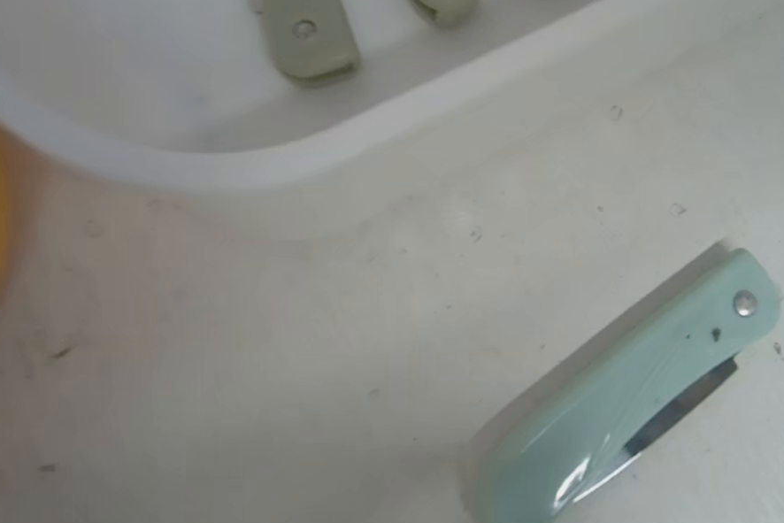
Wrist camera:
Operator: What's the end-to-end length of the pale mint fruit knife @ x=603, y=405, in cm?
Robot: 10.0
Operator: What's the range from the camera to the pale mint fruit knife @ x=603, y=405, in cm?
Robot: 15.6
